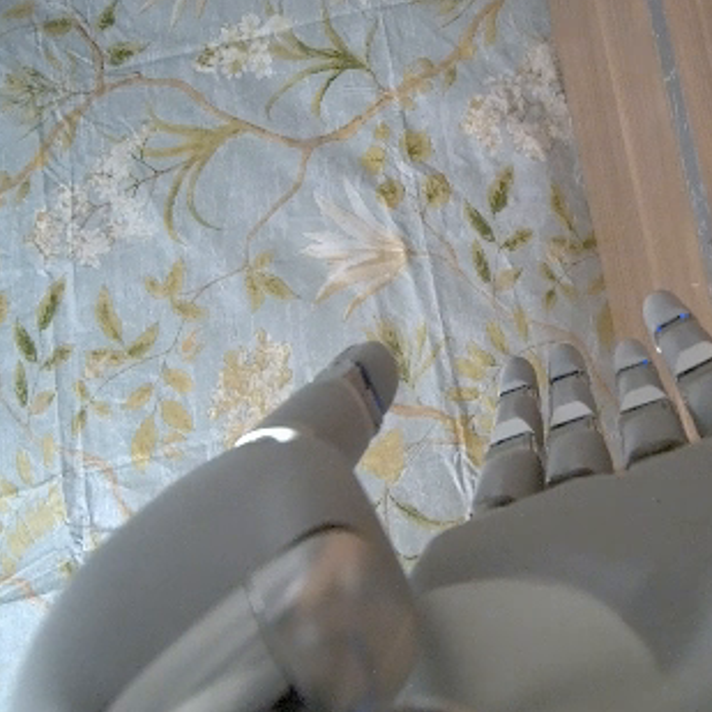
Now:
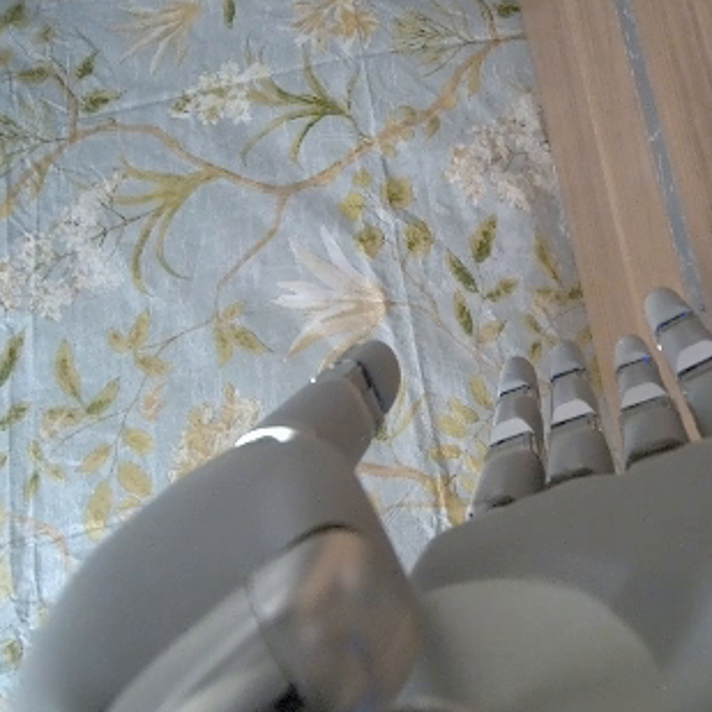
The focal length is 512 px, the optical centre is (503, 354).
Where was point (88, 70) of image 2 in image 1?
[110, 20]
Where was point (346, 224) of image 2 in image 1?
[368, 177]
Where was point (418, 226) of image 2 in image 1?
[437, 178]
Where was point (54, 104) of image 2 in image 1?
[79, 56]
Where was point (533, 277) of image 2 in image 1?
[548, 227]
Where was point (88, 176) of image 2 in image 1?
[118, 129]
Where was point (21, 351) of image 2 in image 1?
[62, 296]
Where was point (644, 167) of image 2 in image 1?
[659, 110]
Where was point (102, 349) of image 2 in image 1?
[140, 295]
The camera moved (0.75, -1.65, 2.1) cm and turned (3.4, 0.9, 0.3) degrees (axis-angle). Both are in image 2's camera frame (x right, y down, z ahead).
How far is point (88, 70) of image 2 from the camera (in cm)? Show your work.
In image 1: (110, 20)
Lens distortion: small, but non-square pixels can throw off triangulation
Depth by eye ≈ 54.1 cm
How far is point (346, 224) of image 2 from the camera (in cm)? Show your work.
In image 1: (368, 177)
Lens distortion: small, but non-square pixels can throw off triangulation
Depth by eye ≈ 48.7 cm
